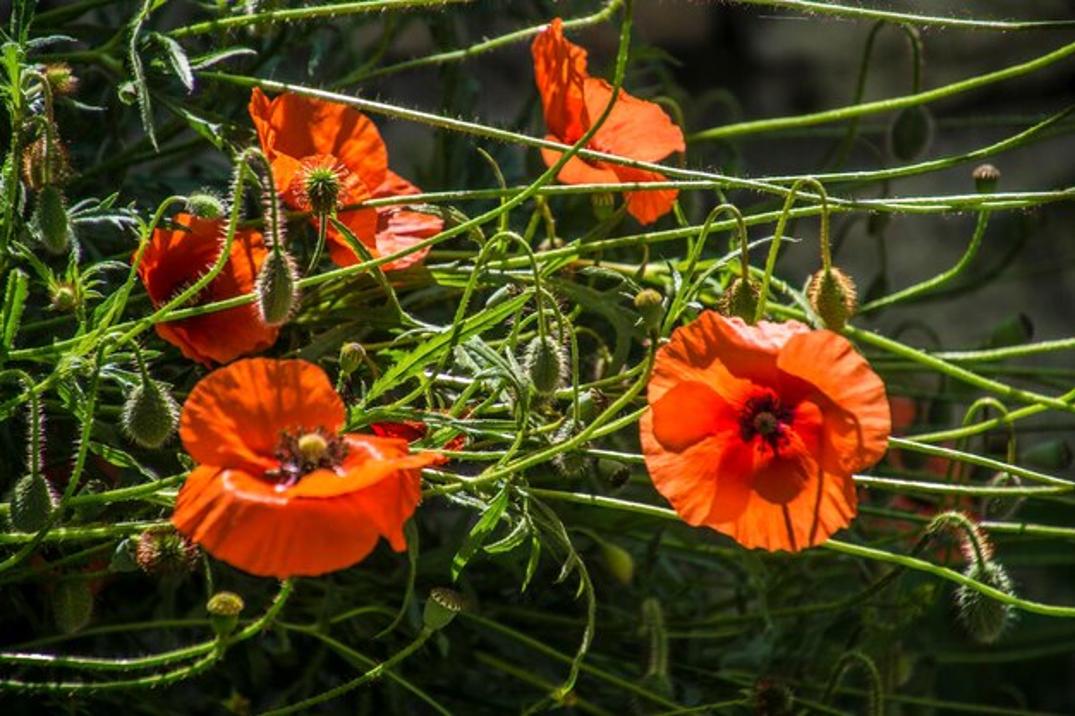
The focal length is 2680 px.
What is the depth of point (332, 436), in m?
0.703
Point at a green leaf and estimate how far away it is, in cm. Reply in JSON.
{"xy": [479, 533], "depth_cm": 74.7}
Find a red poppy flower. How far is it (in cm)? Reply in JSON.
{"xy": [289, 473], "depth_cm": 69.7}
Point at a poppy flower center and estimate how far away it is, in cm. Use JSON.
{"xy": [306, 455], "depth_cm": 69.3}
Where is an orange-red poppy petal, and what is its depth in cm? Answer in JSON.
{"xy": [272, 526], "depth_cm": 66.9}
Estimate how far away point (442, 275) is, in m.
0.823
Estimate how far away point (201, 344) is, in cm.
77.7
